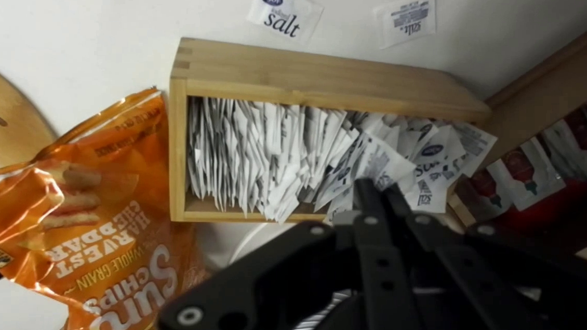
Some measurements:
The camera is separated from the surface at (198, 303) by 0.089 m.
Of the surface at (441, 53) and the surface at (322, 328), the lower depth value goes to the surface at (322, 328).
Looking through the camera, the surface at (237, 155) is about 0.198 m away.
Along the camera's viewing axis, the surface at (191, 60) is 0.197 m out.
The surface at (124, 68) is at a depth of 0.228 m.
